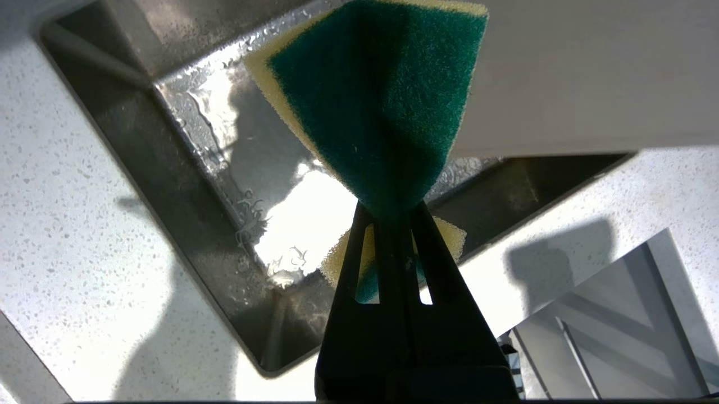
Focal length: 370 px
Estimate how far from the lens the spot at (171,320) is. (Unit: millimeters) The depth is 356 mm.
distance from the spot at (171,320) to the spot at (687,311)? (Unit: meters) Close to 0.66 m.
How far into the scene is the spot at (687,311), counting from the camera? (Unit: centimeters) Its depth is about 50 cm.
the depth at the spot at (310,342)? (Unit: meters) Around 0.41 m.
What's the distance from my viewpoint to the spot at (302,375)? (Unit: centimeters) Close to 38 cm.
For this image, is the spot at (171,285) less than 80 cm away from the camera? Yes
